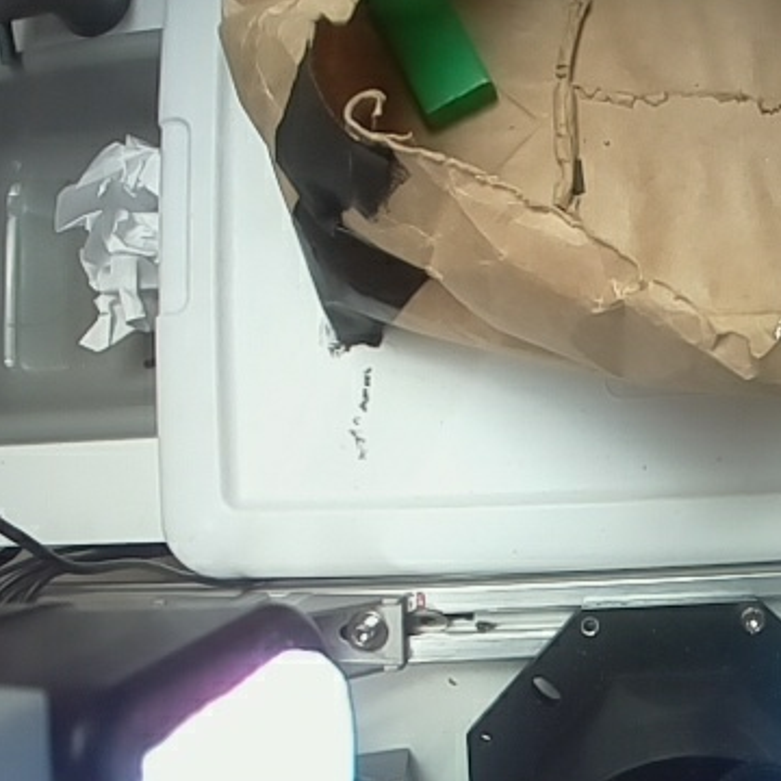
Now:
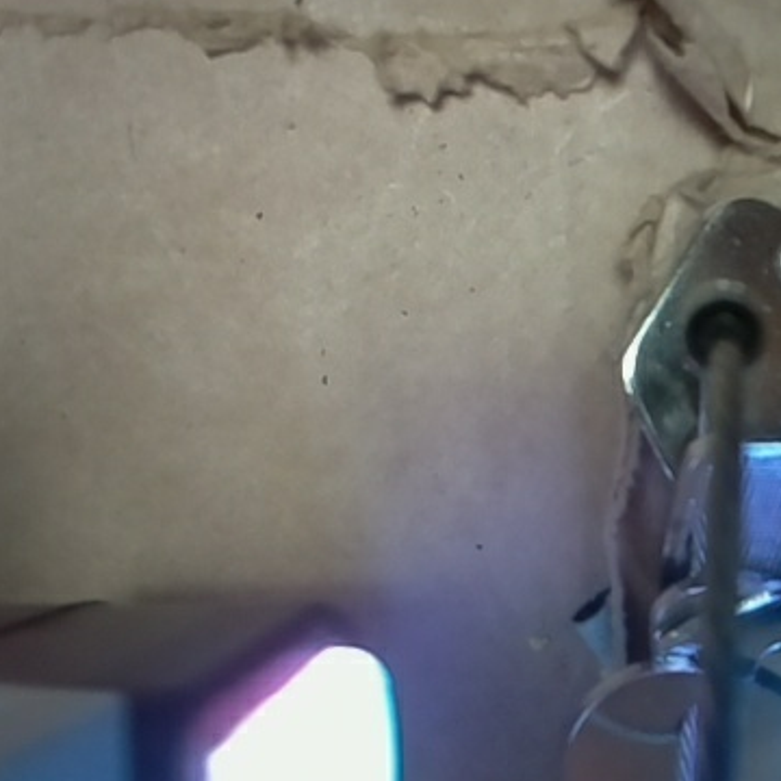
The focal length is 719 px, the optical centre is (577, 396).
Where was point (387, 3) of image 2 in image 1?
[760, 89]
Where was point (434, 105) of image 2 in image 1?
[771, 112]
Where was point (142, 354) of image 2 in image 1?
[704, 165]
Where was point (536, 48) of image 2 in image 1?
out of view
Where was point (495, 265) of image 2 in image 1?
out of view
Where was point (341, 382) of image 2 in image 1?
[749, 173]
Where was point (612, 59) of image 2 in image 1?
out of view
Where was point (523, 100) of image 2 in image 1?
out of view
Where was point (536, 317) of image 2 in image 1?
out of view
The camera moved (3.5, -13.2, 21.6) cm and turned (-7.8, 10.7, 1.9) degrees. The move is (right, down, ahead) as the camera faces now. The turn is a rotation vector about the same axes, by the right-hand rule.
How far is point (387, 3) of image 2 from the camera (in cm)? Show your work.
Same point in image 1: (760, 89)
Lens distortion: too large to triangulate
Depth ≈ 6.7 cm
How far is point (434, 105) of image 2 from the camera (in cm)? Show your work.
Same point in image 1: (771, 112)
Lens distortion: small
Corrected for the turn = (771, 112) rotated by (7.8, -10.7, -1.9) degrees = (629, -1)
Shift in x = 629 - 434 = 195 px
Pixels from centre = 629 - 577 = 52 px
Depth = (focal length × move right - pixels from centre × move ahead) / shift = (719 × 3.5 - 52 × 21.6) / 195 = (2516.5 - 1123.2) / 195 = 1393.3 / 195 = 7.1 cm
